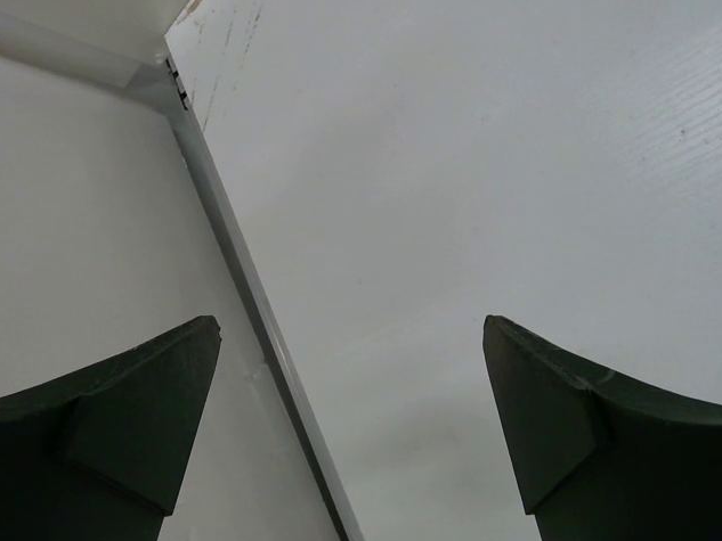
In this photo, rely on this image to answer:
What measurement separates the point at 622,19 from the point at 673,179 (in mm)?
98

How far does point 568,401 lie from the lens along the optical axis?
87 millimetres

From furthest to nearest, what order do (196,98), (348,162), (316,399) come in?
(196,98) → (316,399) → (348,162)

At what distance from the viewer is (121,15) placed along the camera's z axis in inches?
17.84

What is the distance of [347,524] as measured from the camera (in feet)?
1.32

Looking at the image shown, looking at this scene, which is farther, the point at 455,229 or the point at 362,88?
the point at 362,88

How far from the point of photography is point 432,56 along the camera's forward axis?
0.32m

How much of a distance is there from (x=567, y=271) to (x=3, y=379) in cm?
38.9

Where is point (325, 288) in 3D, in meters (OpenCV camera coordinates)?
(-0.030, 0.016, 0.384)

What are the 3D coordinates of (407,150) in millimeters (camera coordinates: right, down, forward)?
(35, -90, 335)

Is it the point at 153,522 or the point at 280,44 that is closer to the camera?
the point at 153,522

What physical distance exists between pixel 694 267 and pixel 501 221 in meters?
0.11

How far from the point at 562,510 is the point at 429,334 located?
0.24 meters

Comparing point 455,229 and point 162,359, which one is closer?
point 162,359

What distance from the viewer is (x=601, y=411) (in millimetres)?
75

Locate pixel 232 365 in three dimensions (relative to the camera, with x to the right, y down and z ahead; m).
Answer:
(-0.135, 0.099, 0.467)

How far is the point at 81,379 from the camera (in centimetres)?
9.3

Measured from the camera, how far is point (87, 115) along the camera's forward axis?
0.48m

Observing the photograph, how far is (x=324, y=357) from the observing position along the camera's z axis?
38.8 centimetres

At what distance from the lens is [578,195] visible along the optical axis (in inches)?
10.72

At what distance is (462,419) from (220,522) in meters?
0.23

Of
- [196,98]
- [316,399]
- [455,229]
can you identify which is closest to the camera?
[455,229]

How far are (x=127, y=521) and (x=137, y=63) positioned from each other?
550 mm
